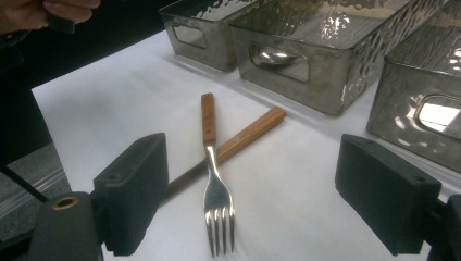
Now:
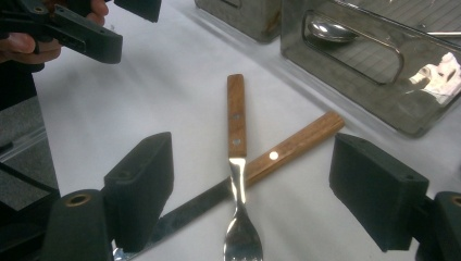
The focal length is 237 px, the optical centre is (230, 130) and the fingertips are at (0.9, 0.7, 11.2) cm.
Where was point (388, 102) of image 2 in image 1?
[315, 96]
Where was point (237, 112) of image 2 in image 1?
[208, 116]
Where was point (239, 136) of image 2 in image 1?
[210, 129]
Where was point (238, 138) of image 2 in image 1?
[209, 130]
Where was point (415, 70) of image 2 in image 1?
[319, 67]
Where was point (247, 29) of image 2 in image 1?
[214, 64]
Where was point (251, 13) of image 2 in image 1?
[216, 52]
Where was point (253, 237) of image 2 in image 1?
[224, 193]
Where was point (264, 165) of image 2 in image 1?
[230, 146]
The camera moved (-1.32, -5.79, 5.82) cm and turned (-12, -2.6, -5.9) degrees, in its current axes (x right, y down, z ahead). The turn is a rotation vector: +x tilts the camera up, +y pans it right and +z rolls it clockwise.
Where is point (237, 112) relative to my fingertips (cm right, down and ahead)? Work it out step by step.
In image 1: (208, 116)
Lens distortion: small
Corrected for the turn = (208, 116) rotated by (12, 2.6, 5.9) degrees = (222, 63)
Shift in y = 63 - 112 = -49 px
Pixels from centre = 63 - 130 = -67 px
Depth = (focal length × move down - pixels from centre × move ahead) / shift = (237 × (-5.79) - (-67) × 5.82) / (-49) = (-1372.23 - (-389.94)) / (-49) = -982.29 / (-49) = 20.0 cm
Right of the camera = (x - centre x) × depth / focal length = (237 - 230) × 20.0 / 237 = 0.6 cm
Down from the camera = (y - centre y) × depth / focal length = (112 - 130) × 20.0 / 237 = -1.5 cm
Offset = (right, down, depth) - fingertips = (0.6, -1.5, 20.0) - (0.9, 0.7, 11.2) = (-0.3, -2.2, 8.8) cm
Between the fingers? no
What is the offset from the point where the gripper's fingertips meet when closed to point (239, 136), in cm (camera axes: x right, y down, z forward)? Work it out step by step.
In image 1: (210, 129)
Lens distortion: small
Corrected for the turn = (210, 129) rotated by (12, 2.6, 5.9) degrees = (223, 77)
Shift in y = 77 - 136 = -59 px
Pixels from centre = 77 - 130 = -53 px
Depth = (focal length × move down - pixels from centre × move ahead) / shift = (237 × (-5.79) - (-53) × 5.82) / (-59) = (-1372.23 - (-308.46)) / (-59) = -1063.77 / (-59) = 18.0 cm
Right of the camera = (x - centre x) × depth / focal length = (239 - 230) × 18.0 / 237 = 0.7 cm
Down from the camera = (y - centre y) × depth / focal length = (136 - 130) × 18.0 / 237 = 0.5 cm
Offset = (right, down, depth) - fingertips = (0.7, 0.5, 18.0) - (0.9, 0.7, 11.2) = (-0.2, -0.2, 6.8) cm
Between the fingers? no
